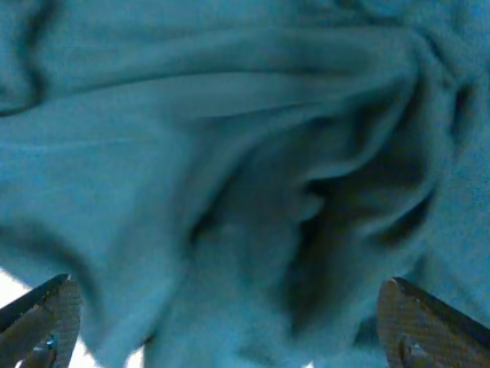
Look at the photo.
* **the dark fabric @ 224,133 alignment move from the tool axis (mm; count right and up as positive):** [-2, 10]
* **the dark fabric @ 224,133 offset from fingertips along pointing direction (mm):** 91
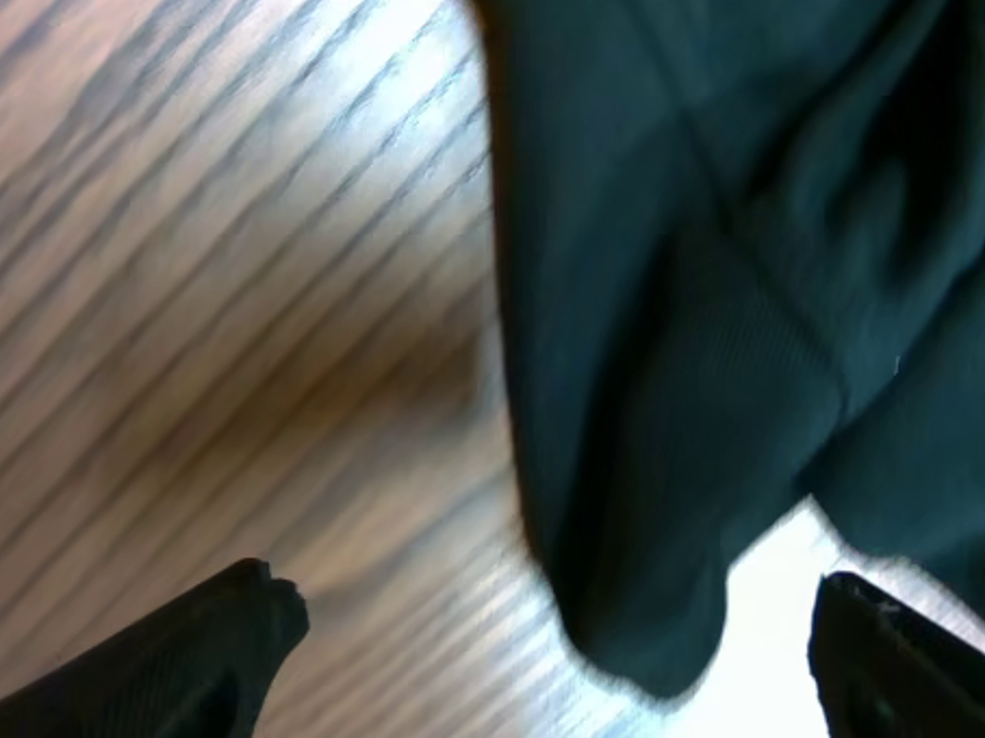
* **the dark fabric @ 866,166 alignment move from the tool axis (mm; count right and up as positive):** [49, 51]
* **the dark fabric @ 866,166 offset from fingertips along pointing direction (mm):** 36
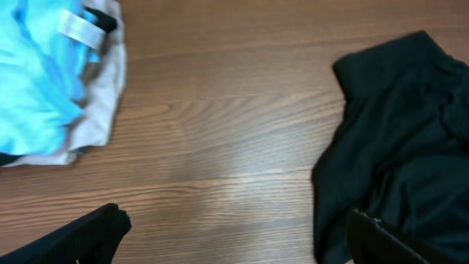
* **the dark fabric @ 391,169 offset from fingertips along pointing direction (mm):** 231
